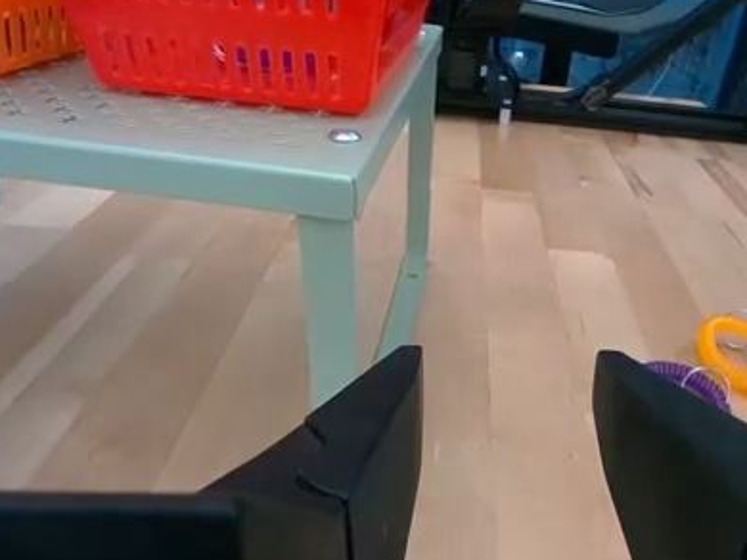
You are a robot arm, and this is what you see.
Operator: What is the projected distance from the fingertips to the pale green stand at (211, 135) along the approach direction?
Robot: About 8.2 centimetres.
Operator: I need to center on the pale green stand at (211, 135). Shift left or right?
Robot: Left.
